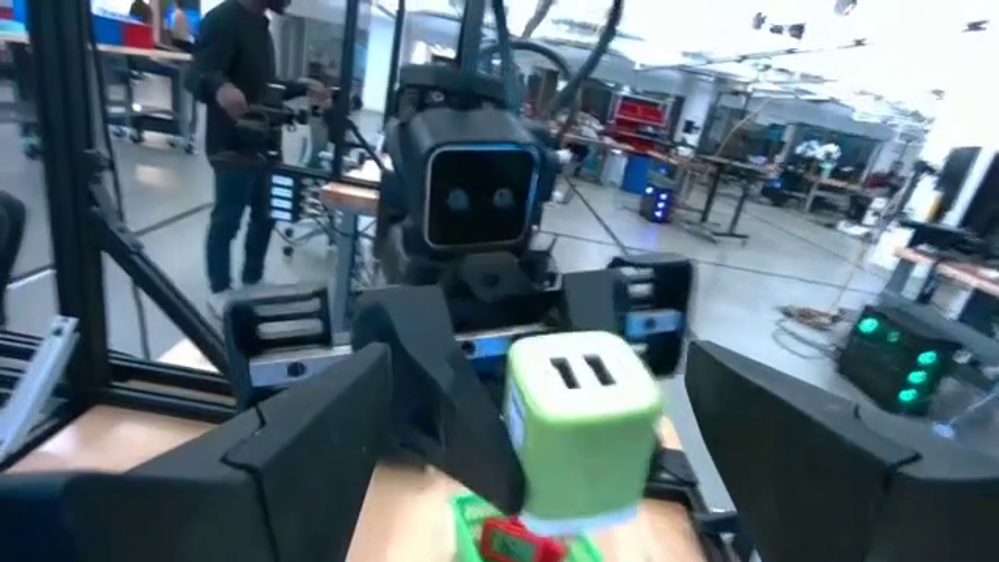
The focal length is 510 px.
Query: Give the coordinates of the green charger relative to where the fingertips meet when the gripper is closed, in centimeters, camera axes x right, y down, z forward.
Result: (0.8, 0.8, 0.2)
